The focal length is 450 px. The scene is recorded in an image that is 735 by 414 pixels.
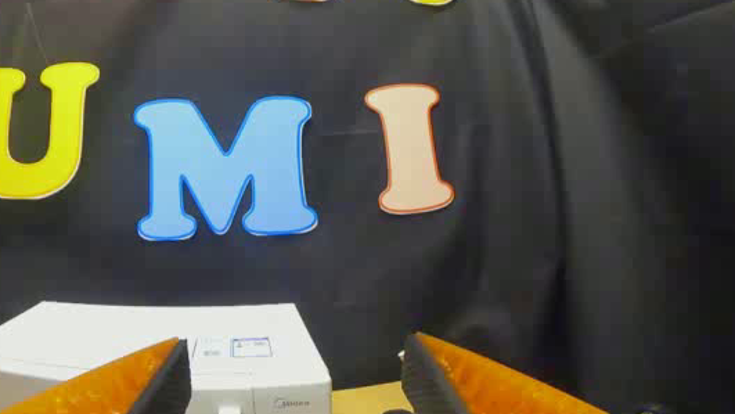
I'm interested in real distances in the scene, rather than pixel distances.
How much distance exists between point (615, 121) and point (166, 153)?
83.1 centimetres

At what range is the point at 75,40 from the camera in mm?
731

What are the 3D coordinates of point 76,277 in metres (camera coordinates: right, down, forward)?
(-0.542, 0.170, 0.727)

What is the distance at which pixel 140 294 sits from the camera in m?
0.77

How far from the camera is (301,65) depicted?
857 millimetres

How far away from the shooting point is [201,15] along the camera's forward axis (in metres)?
0.80

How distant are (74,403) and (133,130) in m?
0.80

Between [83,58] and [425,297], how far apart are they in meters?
0.89

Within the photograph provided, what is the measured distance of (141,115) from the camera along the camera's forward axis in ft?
2.51

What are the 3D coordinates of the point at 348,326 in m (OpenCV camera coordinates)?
(-0.032, 0.269, 0.866)

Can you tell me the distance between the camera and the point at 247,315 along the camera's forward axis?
55.7cm

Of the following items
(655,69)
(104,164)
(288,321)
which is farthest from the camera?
(104,164)

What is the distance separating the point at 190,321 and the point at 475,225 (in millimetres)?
605

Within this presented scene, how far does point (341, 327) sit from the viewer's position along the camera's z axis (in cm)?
86.3

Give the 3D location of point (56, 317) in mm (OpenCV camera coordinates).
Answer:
(-394, 179, 474)

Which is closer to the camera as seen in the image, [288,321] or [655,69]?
[288,321]

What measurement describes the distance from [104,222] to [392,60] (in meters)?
0.69

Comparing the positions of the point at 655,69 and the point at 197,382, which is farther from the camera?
the point at 655,69

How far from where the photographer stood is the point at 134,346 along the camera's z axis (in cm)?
41.3

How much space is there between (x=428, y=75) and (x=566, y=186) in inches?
15.23

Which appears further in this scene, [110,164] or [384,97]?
[384,97]

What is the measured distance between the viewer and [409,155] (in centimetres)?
89.5

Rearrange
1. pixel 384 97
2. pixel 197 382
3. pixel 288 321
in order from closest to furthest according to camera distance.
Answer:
pixel 197 382 < pixel 288 321 < pixel 384 97
